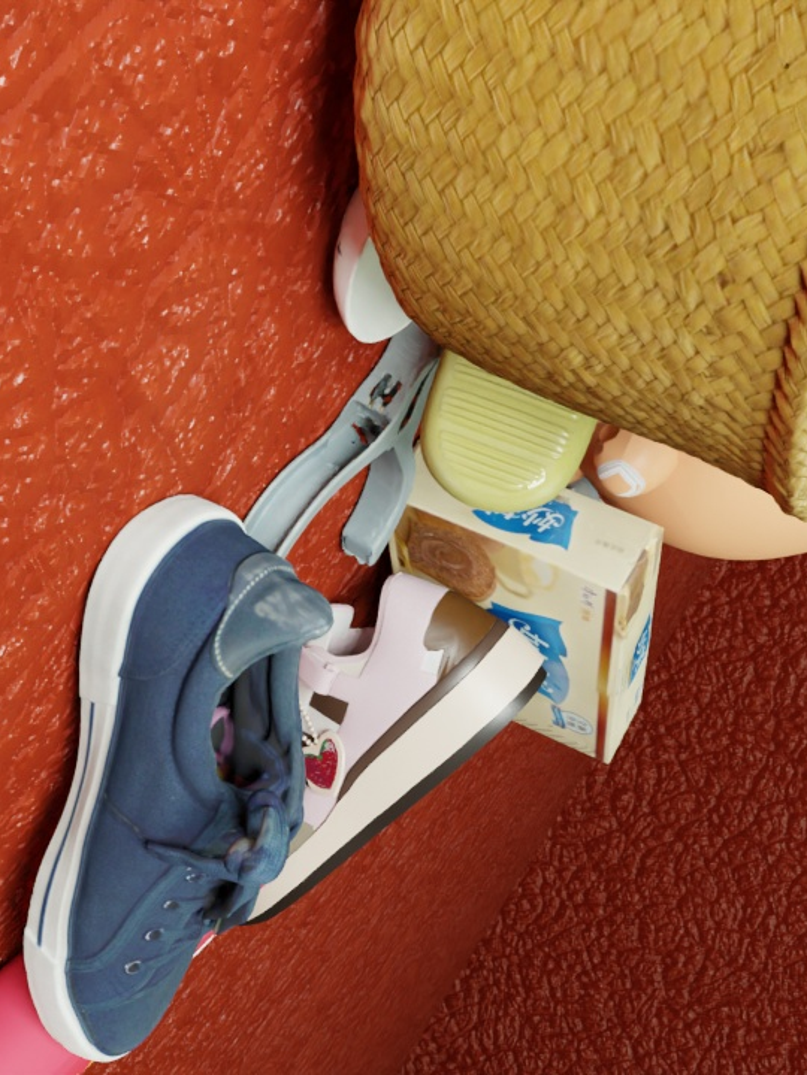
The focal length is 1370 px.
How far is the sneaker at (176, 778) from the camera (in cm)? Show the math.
Edges: (219, 504), (115, 1060)
Physical span parallel to the image plane ≈ 24.7 cm
Apparent span = √((219 - 115)² + (1060 - 504)²) = 566 px
Depth = focal length · physical span / apparent span = 1370 · 24.7 / 566 = 59.8 cm
